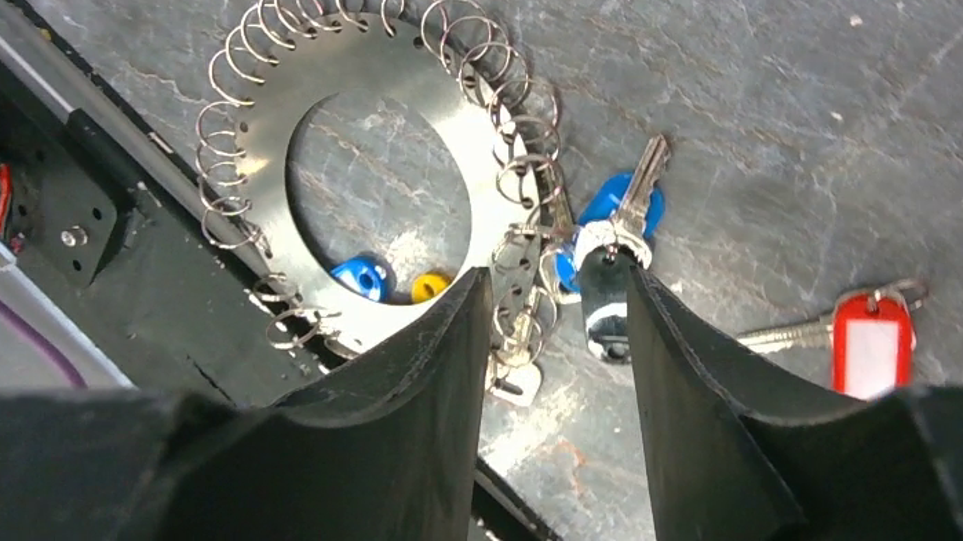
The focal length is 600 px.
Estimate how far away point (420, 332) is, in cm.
10.3
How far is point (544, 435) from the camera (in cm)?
24.1
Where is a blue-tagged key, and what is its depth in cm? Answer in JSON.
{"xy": [360, 273], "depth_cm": 24.3}
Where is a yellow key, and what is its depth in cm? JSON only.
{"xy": [429, 282], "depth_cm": 23.3}
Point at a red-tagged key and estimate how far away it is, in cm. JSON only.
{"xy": [871, 321], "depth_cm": 17.9}
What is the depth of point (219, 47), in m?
0.237
